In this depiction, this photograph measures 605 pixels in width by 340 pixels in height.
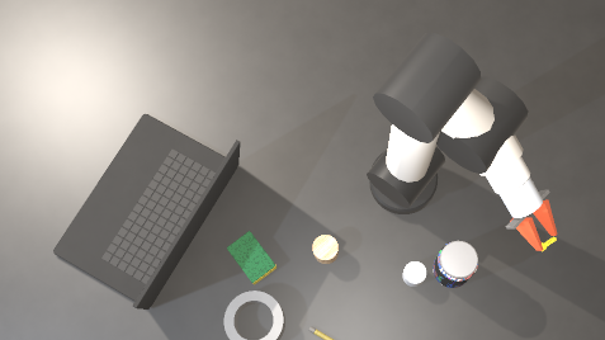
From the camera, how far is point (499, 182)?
122.0 cm

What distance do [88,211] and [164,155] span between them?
19.0 cm

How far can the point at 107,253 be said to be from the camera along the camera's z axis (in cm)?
157.6

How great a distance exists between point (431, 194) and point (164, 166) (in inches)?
21.70

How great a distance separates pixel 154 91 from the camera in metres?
1.68

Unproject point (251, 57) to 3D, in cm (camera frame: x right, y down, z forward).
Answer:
(-10.8, -24.1, 168.7)

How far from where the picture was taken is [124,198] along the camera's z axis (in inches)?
63.23

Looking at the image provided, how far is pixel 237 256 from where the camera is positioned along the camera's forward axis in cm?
153.6

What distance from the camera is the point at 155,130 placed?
5.391ft

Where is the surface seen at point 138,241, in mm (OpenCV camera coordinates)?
(-328, 145, 1578)

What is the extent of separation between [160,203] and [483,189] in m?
0.66

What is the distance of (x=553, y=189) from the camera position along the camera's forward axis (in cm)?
156.1

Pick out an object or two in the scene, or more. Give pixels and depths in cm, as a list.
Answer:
- jar (455,264): 141.1 cm
- laptop (146,209): 159.5 cm
- cylinder (325,249): 151.1 cm

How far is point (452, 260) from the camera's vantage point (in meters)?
1.41

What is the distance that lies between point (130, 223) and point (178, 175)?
0.14 meters
